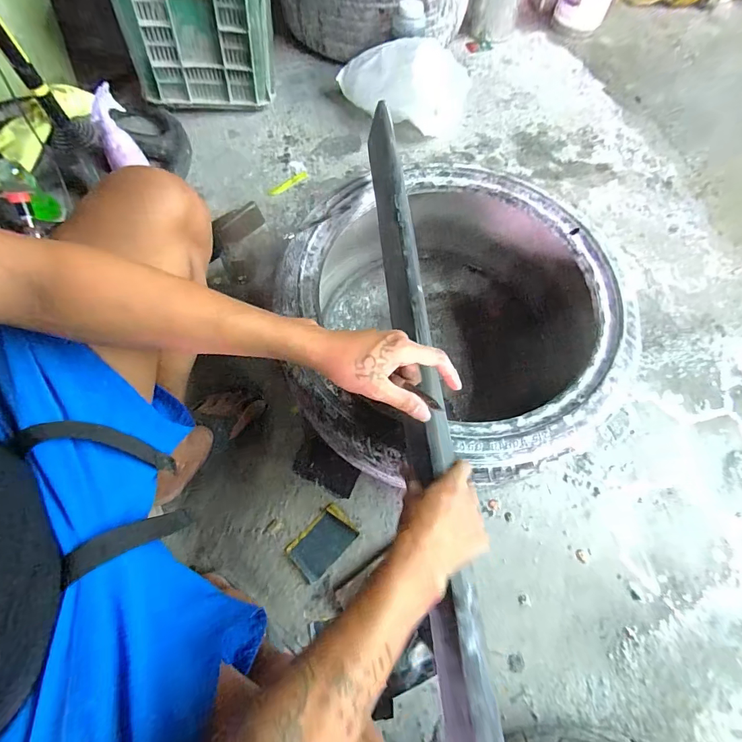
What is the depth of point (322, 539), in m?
0.694
